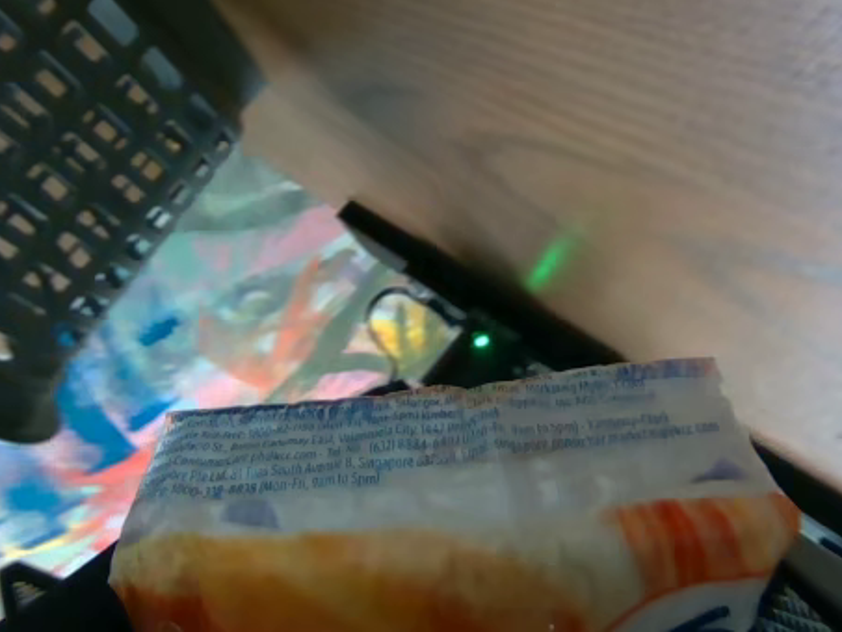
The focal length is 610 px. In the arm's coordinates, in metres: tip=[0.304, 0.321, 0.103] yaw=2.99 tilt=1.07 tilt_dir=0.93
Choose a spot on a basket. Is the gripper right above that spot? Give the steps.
Basket: at (38, 118)
Spot straight below the gripper: (821, 39)
Offset right in the image: about -0.275 m
Offset up in the image: about -0.182 m
Image right, in the arm's axes = (cos(yaw), sin(yaw)) = (cos(2.99), sin(2.99)) = (-0.989, 0.151)
Image up, in the arm's axes = (-sin(yaw), cos(yaw)) = (-0.151, -0.989)
Move = offset right * image right + offset up * image up = -0.275 * (-0.989, 0.151) + (-0.182) * (-0.151, -0.989) = (0.299, 0.138) m
Goal = tip + move = (0.304, 0.321) + (0.299, 0.138) = (0.603, 0.459) m
Length of the move = sqrt(0.299^2 + 0.138^2) = 0.329 m
Lined up (within 0.02 m)? 0.329 >= 0.02, so no
